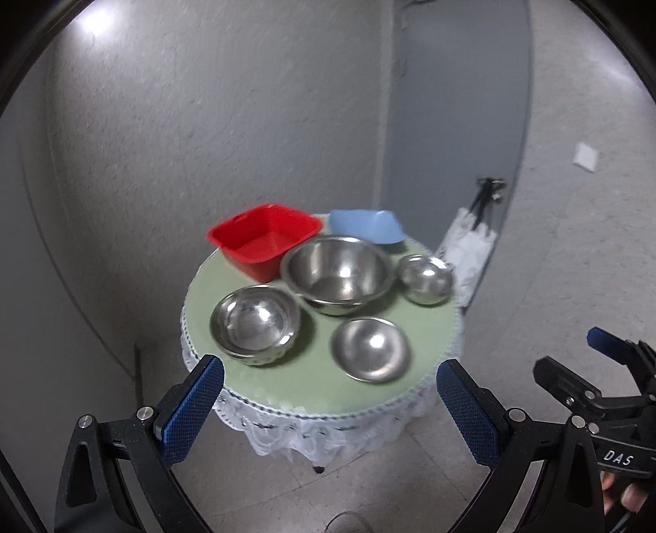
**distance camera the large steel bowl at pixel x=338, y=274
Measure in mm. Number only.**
682

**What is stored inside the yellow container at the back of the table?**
The container is red, and it appears empty.

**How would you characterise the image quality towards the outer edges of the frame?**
The image shows strong wide-angle distortion, with dark, curved corners at the top.

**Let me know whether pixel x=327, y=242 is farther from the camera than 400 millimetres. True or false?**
true

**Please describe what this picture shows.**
A wide-angle view shows several metal bowls and two plastic containers on a round table with a green top and white lace edging, with black and blue gripper fingers in the foreground.

